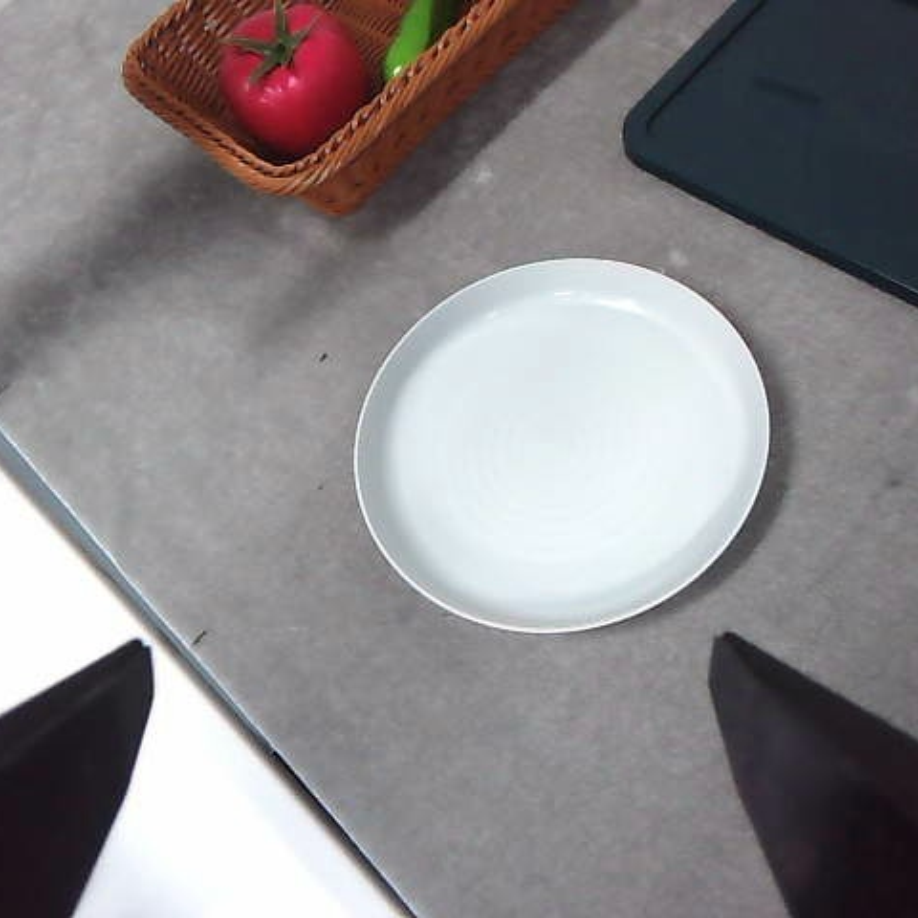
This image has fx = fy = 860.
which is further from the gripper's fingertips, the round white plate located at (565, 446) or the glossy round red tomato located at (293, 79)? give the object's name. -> the glossy round red tomato
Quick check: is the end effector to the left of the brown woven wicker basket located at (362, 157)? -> no
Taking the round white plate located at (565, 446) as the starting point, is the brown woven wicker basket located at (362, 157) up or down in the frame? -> up
